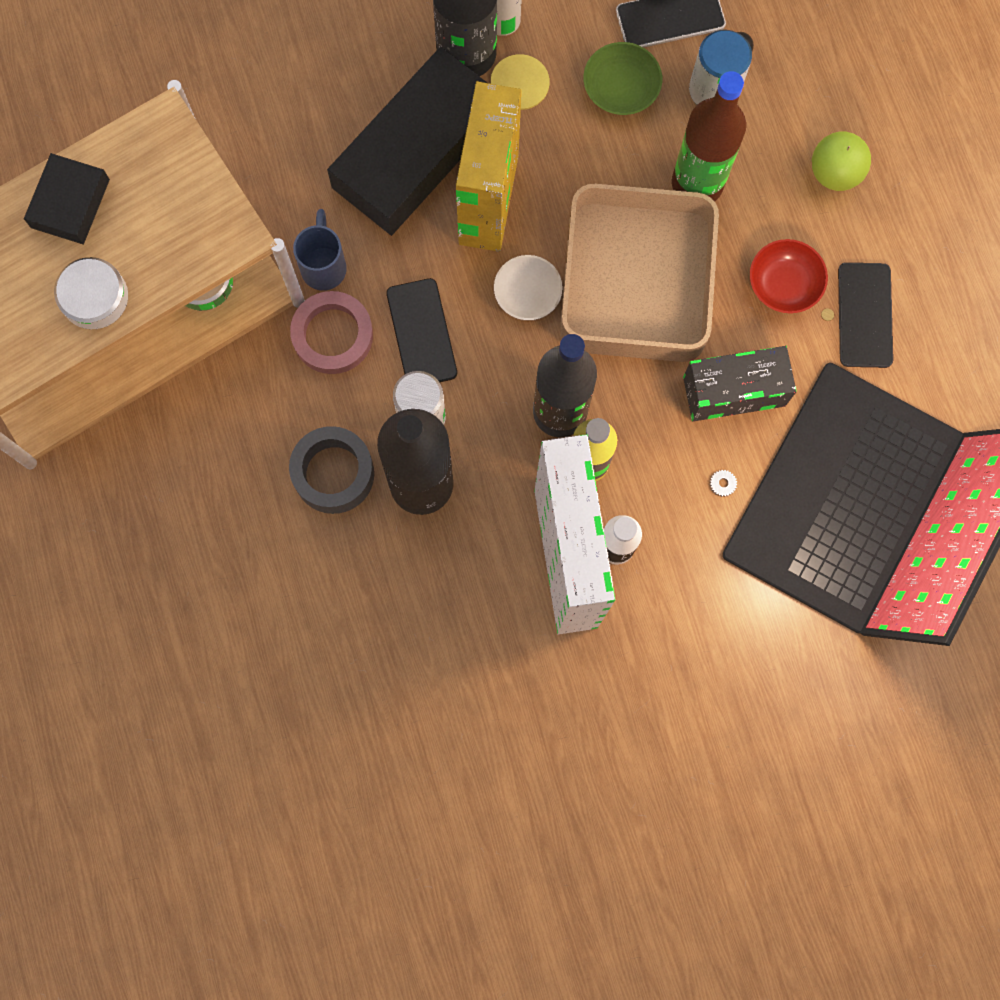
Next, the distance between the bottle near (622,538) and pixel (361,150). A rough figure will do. 0.7 m.
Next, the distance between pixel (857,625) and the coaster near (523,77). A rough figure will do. 0.9 m.
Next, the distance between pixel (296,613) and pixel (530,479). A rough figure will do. 0.4 m.
